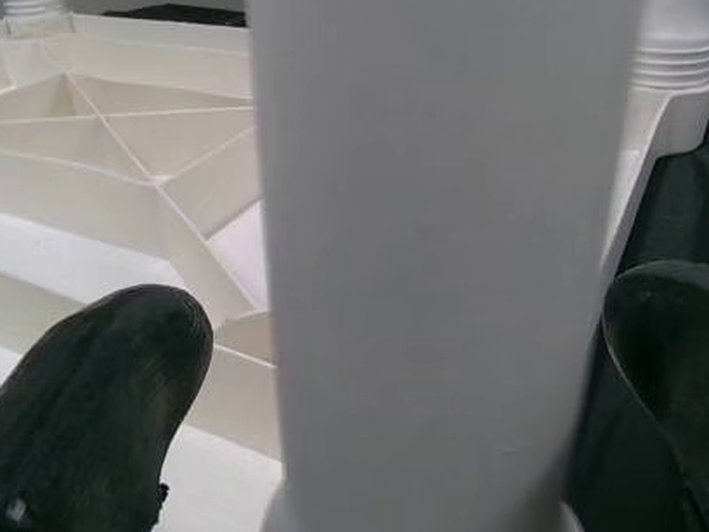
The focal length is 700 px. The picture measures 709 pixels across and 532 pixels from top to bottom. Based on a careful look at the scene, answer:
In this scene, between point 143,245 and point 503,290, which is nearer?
point 503,290

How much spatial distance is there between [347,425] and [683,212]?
0.251 metres

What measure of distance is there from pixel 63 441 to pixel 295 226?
0.093ft

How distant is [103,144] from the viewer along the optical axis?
0.317 m

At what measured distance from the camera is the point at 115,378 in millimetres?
71

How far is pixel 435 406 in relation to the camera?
2.48 inches

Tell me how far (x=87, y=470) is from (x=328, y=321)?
2.6 cm

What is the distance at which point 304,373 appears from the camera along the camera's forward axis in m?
0.067

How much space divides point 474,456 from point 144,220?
216 mm

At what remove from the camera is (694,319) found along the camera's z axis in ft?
0.268

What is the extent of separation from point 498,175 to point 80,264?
232 mm

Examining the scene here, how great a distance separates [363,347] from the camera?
0.204ft

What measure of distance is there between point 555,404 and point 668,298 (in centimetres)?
2.3

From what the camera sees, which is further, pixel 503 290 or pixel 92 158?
pixel 92 158

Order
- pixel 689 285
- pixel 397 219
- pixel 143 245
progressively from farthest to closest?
pixel 143 245
pixel 689 285
pixel 397 219

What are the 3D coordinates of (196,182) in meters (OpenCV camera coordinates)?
(-0.068, -0.036, 0.297)

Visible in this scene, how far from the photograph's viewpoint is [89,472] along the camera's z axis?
0.064m

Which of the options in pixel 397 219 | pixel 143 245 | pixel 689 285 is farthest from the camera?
pixel 143 245

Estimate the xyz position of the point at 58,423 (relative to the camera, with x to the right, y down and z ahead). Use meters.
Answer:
(-0.027, 0.014, 0.063)

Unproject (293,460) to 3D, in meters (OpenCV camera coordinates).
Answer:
(-0.007, 0.021, 0.077)

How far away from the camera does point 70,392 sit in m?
0.066

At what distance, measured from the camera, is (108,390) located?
0.226 feet

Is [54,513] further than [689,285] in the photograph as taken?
No
